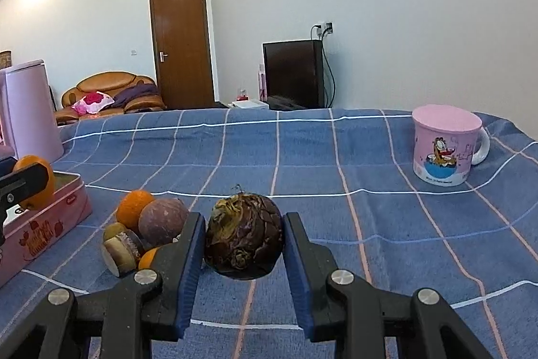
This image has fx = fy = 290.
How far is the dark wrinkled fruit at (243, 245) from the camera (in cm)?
11.4
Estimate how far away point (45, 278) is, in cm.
20.3
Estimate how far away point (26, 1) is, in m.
3.220
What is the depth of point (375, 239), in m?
0.228
